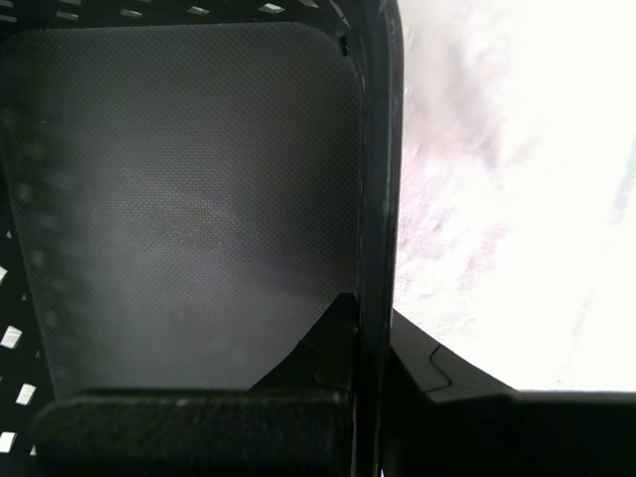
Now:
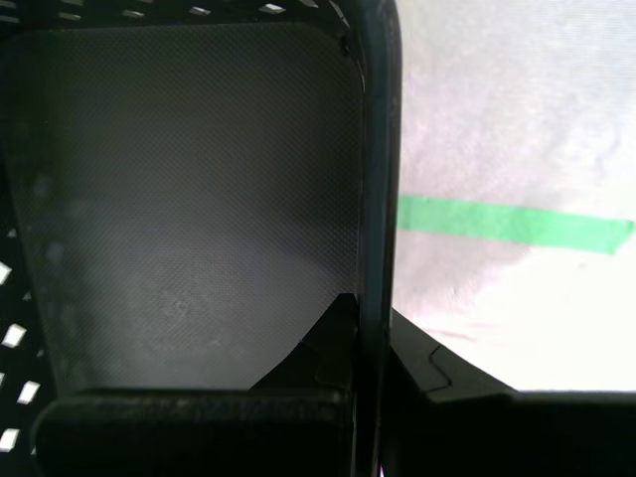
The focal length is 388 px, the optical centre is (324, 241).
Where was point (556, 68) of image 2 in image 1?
out of view
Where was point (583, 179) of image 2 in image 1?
out of view
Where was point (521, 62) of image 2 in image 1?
out of view
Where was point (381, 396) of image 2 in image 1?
on the gripper
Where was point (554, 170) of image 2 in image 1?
out of view
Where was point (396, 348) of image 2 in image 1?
on the gripper
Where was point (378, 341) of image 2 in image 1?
on the gripper
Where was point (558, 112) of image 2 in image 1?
out of view
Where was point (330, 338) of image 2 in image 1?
on the gripper
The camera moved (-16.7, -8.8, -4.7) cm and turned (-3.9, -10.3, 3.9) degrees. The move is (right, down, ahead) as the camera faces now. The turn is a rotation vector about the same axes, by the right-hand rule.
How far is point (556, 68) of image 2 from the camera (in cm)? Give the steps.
Match in image 1: out of view, so can't triangulate
Depth ≈ 16.7 cm
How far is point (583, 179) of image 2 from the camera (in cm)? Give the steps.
Match in image 1: out of view, so can't triangulate
Depth ≈ 17.9 cm
